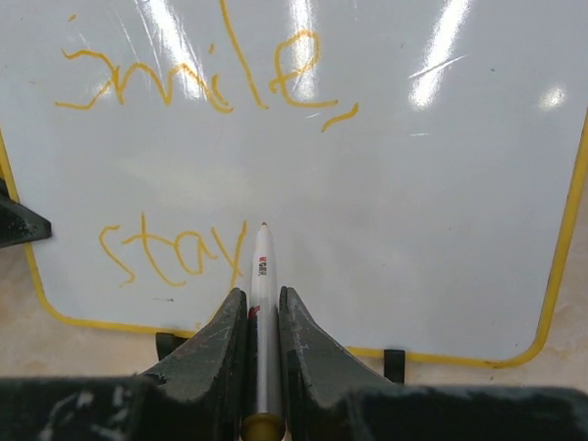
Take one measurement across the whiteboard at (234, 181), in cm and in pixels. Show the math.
True size ~ 34.0 cm
Opposite edges: (14, 181), (570, 181)
Size in pixels = 570 - 14 = 556 px
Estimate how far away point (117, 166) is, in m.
0.270
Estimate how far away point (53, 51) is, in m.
0.250
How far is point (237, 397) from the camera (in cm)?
8.6
